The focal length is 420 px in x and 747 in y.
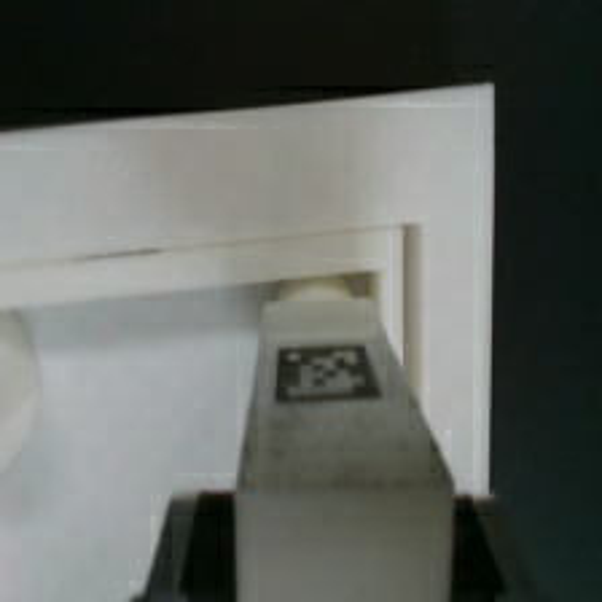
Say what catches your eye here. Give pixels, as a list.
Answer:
- leg [339,431]

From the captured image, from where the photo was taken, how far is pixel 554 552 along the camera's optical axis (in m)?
0.162

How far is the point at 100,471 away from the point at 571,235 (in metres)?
0.173

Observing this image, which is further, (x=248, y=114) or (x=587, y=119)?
(x=587, y=119)

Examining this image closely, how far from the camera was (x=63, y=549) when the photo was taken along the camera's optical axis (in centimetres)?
15.9

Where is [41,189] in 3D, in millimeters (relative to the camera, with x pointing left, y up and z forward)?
(72, 16, 116)

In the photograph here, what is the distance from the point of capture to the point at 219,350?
0.150 meters

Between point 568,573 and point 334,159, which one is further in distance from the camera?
point 568,573

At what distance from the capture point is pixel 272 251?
0.392 feet

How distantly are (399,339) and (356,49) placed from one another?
0.183ft

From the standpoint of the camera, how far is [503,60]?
0.456ft

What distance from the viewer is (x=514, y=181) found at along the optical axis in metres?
0.144

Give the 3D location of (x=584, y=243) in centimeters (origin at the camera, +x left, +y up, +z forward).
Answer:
(-9.6, 1.0, 14.6)

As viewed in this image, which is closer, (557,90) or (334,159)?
(334,159)

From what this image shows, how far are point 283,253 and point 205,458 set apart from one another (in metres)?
0.061

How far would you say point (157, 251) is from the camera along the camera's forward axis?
11.9 centimetres

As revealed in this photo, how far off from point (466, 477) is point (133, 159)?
0.358ft

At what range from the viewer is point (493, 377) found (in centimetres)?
15.3
